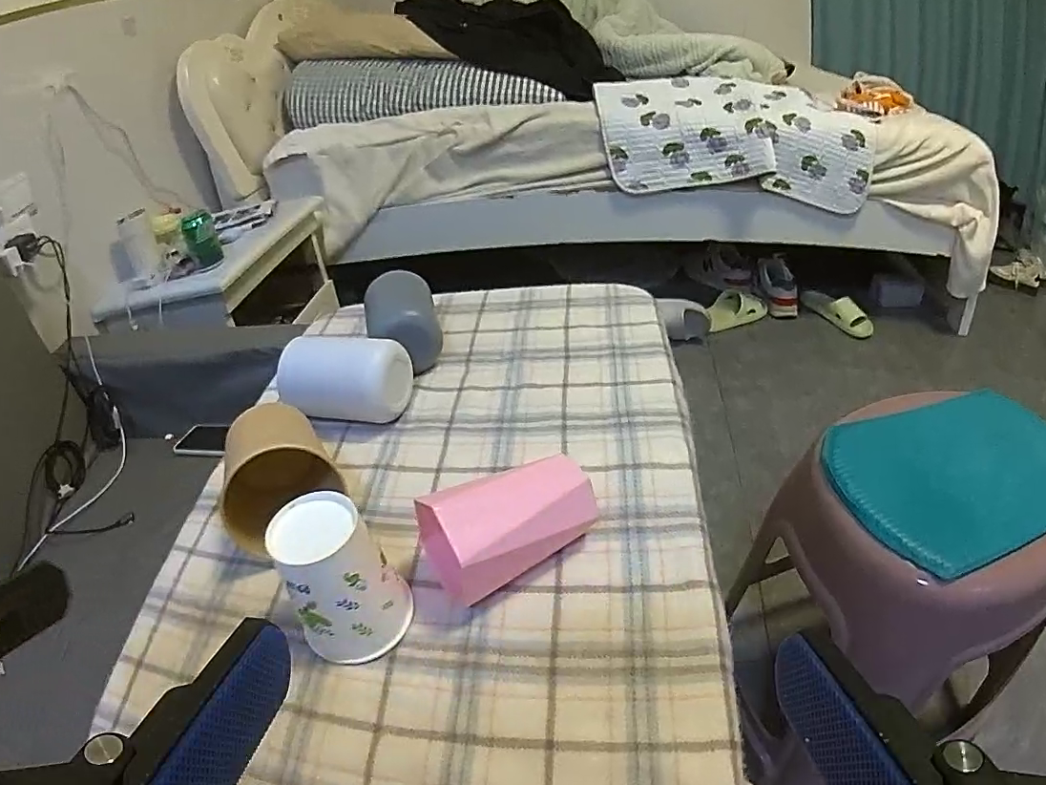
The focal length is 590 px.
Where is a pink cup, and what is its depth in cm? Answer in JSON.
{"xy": [495, 528], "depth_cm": 31.3}
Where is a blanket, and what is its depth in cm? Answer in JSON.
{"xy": [638, 40], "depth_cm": 140.6}
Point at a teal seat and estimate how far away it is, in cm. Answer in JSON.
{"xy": [956, 484], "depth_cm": 41.6}
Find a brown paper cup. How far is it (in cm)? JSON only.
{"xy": [283, 446], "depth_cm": 33.9}
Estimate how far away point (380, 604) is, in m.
0.31
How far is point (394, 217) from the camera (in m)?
1.36
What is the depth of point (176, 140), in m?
1.15
